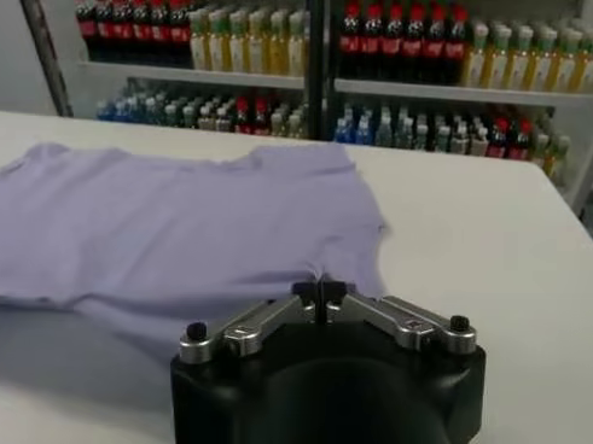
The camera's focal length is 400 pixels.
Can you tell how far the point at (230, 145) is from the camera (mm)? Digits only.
707

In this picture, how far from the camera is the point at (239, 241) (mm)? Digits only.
462

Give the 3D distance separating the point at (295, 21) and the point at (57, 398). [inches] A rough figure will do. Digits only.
54

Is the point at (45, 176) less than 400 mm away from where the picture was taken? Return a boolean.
false

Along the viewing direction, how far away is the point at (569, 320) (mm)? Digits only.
353

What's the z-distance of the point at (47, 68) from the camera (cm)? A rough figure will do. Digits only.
229

